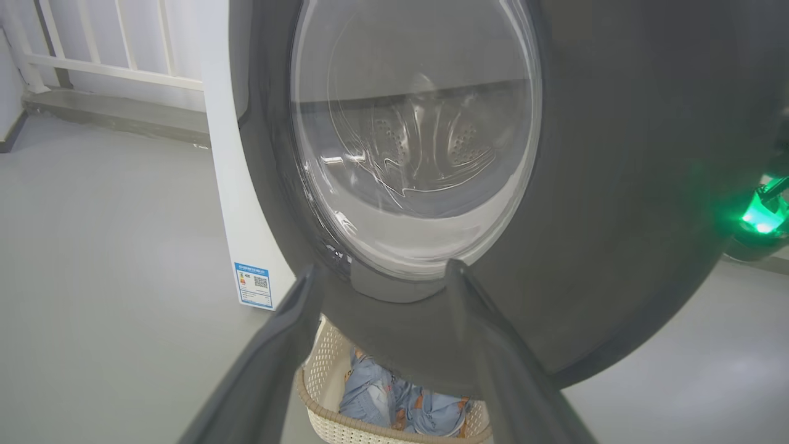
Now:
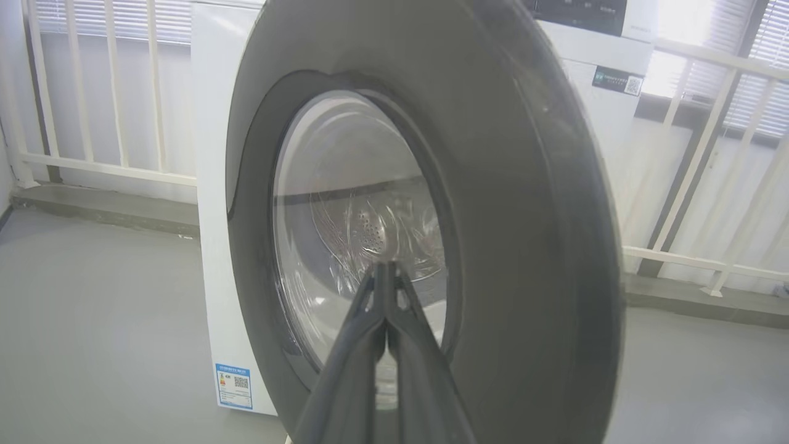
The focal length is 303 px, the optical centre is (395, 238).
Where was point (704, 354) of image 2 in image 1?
[723, 296]
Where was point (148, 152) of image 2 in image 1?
[156, 53]
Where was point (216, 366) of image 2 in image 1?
[235, 266]
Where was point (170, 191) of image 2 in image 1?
[181, 98]
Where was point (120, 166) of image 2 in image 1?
[128, 68]
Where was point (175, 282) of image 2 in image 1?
[193, 190]
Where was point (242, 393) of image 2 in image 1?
[262, 292]
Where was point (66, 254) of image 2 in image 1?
[85, 160]
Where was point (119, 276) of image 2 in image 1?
[138, 182]
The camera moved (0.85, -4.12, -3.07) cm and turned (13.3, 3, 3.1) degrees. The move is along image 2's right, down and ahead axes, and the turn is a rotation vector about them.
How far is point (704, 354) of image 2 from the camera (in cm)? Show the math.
Same point in image 1: (723, 296)
Lens distortion: too large to triangulate
Estimated depth ≈ 106.0 cm
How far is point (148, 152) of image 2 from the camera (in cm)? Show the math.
Same point in image 1: (156, 53)
Lens distortion: too large to triangulate
Estimated depth ≈ 136.6 cm
